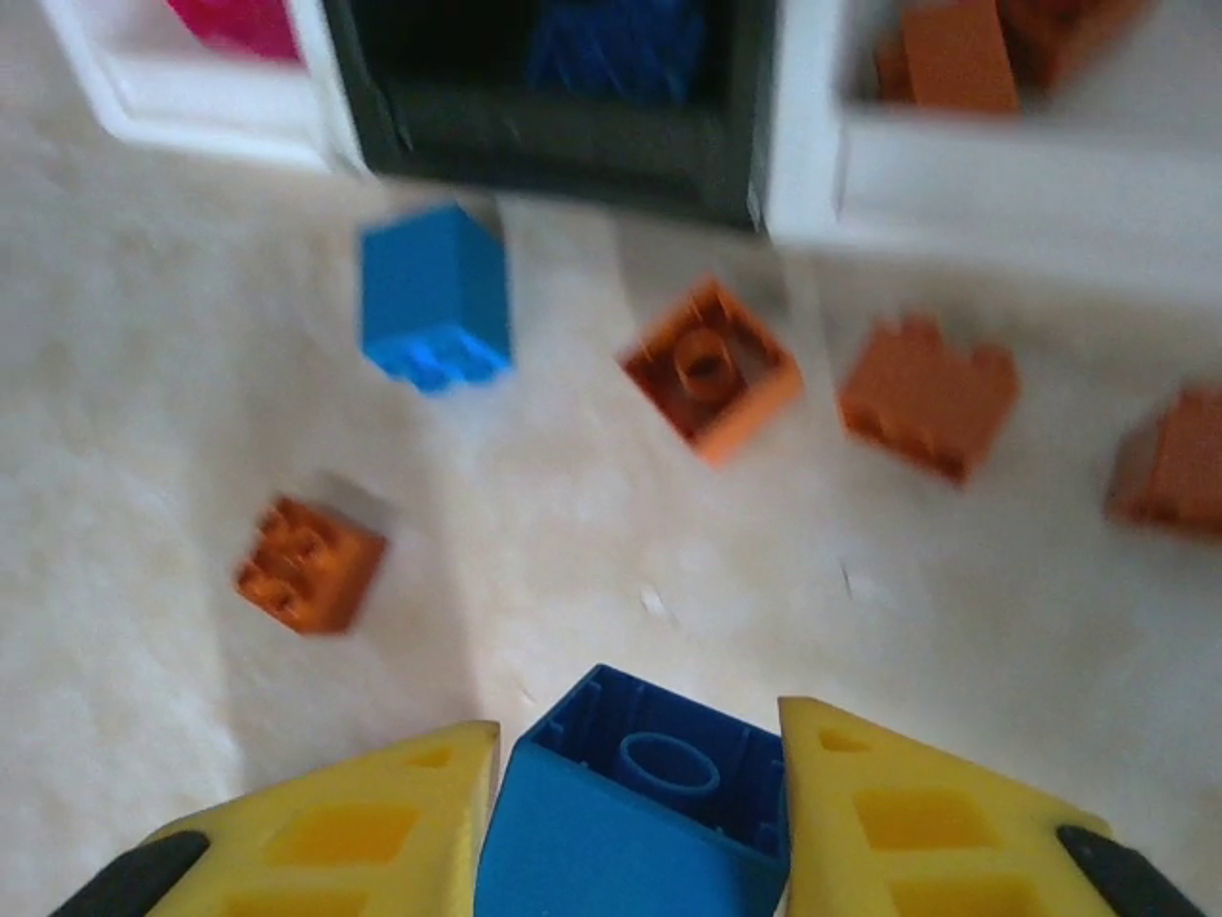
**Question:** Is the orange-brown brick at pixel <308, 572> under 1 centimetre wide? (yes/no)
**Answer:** No

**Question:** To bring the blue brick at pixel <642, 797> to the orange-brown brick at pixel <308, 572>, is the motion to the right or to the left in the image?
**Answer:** Left

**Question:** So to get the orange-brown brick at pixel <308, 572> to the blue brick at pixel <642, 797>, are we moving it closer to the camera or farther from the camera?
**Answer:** Closer

